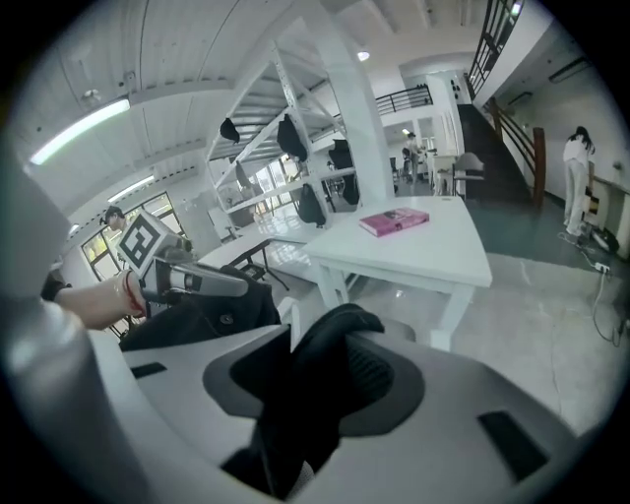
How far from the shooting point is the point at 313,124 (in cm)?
91.0

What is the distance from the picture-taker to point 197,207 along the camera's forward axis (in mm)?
3745

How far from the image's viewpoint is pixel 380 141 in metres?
0.86

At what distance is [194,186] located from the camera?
369.0cm

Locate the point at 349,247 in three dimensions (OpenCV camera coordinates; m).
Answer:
(0.110, -0.020, 0.500)

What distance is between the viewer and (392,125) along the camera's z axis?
4.60 meters

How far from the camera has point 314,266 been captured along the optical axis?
2.000 feet

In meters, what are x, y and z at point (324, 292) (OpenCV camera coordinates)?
(0.030, 0.182, 0.670)

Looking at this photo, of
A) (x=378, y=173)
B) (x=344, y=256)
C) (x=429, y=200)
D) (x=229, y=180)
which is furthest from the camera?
(x=229, y=180)

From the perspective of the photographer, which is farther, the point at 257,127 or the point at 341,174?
the point at 257,127

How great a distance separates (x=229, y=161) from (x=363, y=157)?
17.523 feet

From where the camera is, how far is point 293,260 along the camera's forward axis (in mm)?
1882

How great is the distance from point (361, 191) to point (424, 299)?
1020mm

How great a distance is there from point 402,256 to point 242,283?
1.250ft

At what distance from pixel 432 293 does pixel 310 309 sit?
43.18 inches

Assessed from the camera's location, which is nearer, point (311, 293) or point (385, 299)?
point (385, 299)

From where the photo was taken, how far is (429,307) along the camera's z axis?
94.9 centimetres
